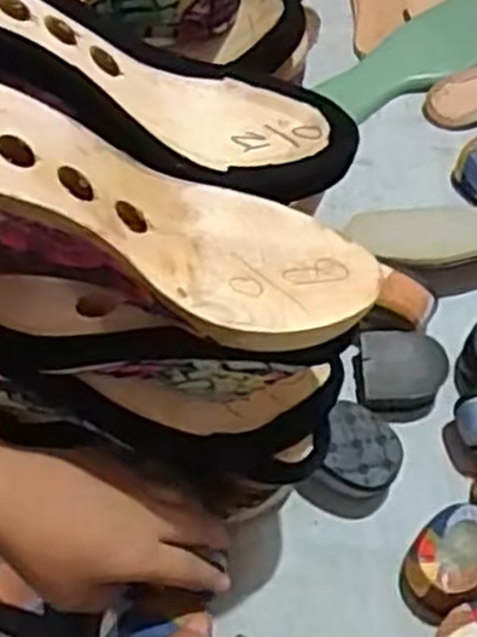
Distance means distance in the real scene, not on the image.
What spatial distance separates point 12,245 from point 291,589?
0.30 meters

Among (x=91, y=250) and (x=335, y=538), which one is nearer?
(x=91, y=250)

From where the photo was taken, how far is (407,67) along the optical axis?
0.79 meters

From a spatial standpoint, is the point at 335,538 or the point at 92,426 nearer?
the point at 92,426

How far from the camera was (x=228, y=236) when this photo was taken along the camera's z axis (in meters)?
0.42

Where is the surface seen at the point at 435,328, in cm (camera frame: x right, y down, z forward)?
(14.7, 0.6, 65.8)

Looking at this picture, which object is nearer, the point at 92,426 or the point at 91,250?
the point at 91,250

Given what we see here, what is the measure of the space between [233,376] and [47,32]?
0.19 metres

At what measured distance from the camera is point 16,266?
15.14 inches

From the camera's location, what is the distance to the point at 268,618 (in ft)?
1.81

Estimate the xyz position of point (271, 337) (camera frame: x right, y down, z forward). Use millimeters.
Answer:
(15, 8, 400)

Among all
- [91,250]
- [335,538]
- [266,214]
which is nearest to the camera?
[91,250]

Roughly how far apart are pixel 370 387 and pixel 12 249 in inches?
12.21

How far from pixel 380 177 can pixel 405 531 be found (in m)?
0.30

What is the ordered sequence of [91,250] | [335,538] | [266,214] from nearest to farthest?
1. [91,250]
2. [266,214]
3. [335,538]

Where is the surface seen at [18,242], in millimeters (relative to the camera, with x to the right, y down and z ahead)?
(-92, -32, 365)

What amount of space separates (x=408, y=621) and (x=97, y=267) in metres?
0.31

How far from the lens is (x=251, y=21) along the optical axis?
51.7cm

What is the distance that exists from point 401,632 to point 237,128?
1.031 ft

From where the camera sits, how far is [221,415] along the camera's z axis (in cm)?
47.7

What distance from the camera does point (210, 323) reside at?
1.293ft

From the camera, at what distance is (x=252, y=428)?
1.567 ft

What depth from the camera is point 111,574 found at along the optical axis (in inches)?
17.67
